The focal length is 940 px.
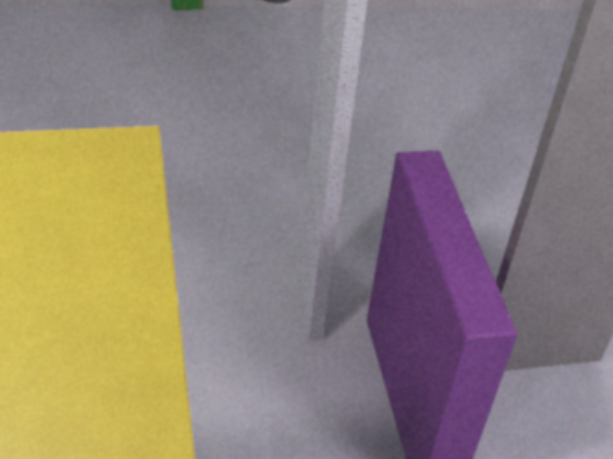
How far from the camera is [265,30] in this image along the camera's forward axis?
2.915m

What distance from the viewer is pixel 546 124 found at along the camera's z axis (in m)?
1.568

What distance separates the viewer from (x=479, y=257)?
155.7 centimetres

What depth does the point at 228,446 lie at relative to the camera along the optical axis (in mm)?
1824

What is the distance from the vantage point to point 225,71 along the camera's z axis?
2742 millimetres

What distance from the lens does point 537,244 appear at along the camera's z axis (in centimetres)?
173.2
